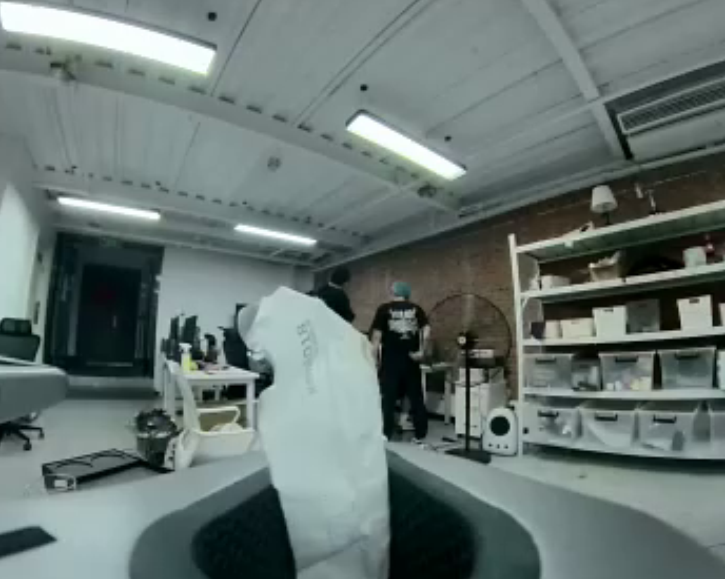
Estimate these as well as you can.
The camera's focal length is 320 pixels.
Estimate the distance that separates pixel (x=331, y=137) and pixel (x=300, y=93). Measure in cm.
60.5
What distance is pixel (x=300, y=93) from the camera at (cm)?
212.9
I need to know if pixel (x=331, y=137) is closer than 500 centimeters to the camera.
Yes.
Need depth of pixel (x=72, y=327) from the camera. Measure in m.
3.956
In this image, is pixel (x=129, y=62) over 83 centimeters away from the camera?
Yes.
